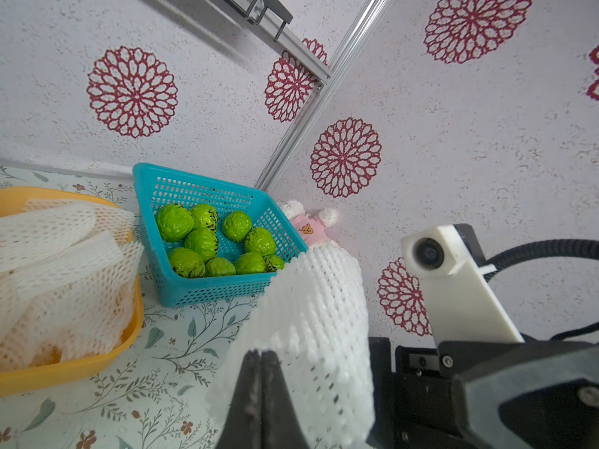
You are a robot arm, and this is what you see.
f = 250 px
Query: Quick one: depth of point (x=218, y=158)?
Result: Looks like 27.5 inches.
Query: Quick one: depth of point (x=72, y=73)?
Result: Looks like 14.9 inches.
Query: Quick one: depth of point (x=280, y=175)?
Result: Looks like 33.3 inches.
Query: Quick one: depth of point (x=26, y=97)?
Result: Looks like 14.0 inches.
Query: Quick one: depth of point (x=251, y=390)?
Result: Looks like 2.8 inches.
Query: Quick one: depth of point (x=108, y=241)?
Result: Looks like 11.1 inches.
